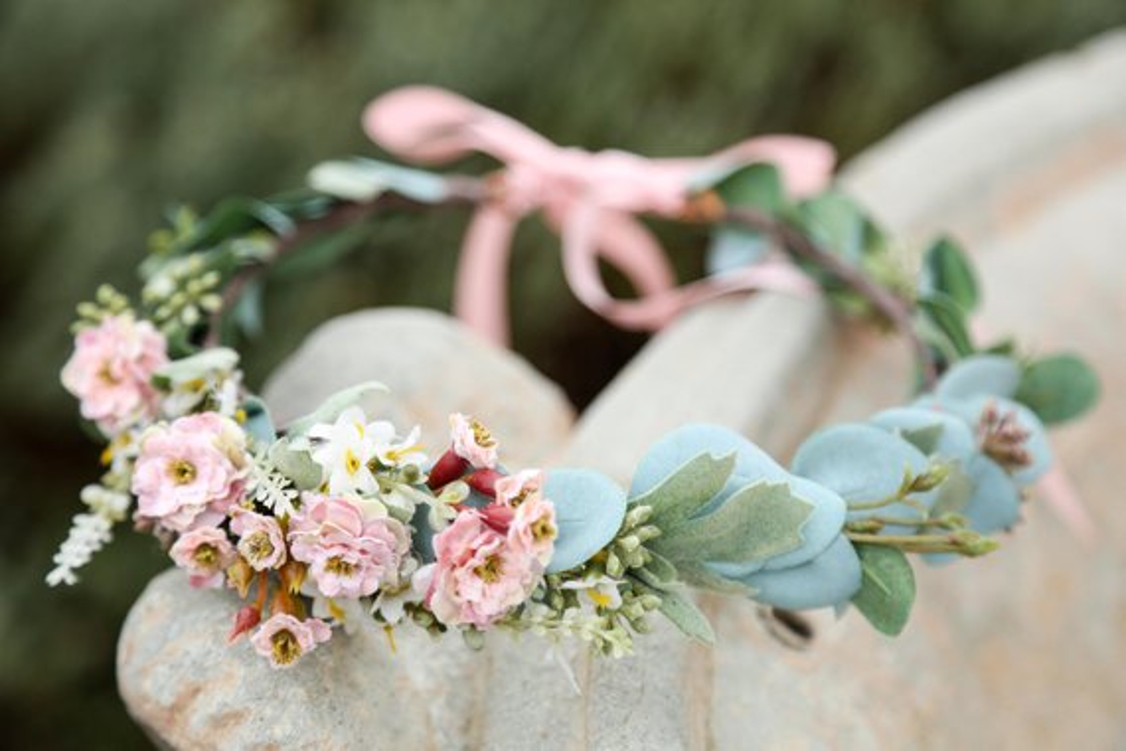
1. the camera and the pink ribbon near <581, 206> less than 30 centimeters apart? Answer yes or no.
No.
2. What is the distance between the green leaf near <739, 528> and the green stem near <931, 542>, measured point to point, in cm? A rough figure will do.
4 centimeters.
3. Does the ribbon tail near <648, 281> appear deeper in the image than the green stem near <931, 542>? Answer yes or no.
Yes.
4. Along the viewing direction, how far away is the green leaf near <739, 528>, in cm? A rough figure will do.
44 centimeters.
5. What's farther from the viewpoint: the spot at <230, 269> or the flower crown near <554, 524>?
The spot at <230, 269>.
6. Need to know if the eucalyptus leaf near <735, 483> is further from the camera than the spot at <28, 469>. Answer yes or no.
No.
